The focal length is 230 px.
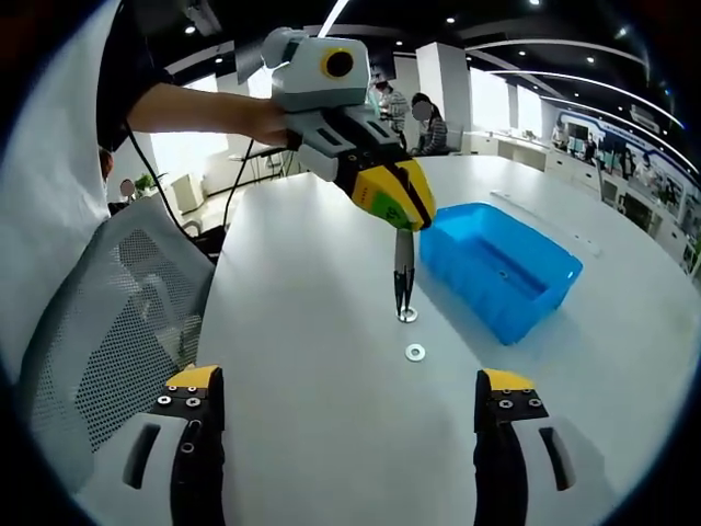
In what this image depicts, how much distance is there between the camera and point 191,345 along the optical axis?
0.200m

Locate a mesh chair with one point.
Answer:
(110, 317)

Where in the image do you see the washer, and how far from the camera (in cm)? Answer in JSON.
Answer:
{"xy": [406, 317], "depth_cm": 19.8}

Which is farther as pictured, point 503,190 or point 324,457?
point 503,190

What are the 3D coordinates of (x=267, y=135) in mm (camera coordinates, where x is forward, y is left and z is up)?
(191, 83, 132)

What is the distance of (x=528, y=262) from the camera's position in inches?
8.47

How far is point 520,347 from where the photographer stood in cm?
15.0

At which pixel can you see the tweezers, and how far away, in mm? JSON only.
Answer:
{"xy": [404, 273], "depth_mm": 170}

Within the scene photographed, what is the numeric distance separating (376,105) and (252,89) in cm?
279.8

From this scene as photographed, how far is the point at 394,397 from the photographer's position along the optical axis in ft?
0.460

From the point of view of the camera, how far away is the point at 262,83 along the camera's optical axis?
273.4 centimetres

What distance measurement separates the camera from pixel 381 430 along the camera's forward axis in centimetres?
12.1

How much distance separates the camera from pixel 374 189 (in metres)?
0.130

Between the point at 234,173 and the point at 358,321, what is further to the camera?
the point at 234,173

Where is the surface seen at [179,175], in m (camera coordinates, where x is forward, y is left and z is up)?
(2.977, 3.023, 1.621)

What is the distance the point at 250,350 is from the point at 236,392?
0.143ft

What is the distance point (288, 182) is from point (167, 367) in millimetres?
619

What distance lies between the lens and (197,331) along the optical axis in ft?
0.726

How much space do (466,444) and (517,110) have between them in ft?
20.653

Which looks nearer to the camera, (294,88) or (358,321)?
(294,88)
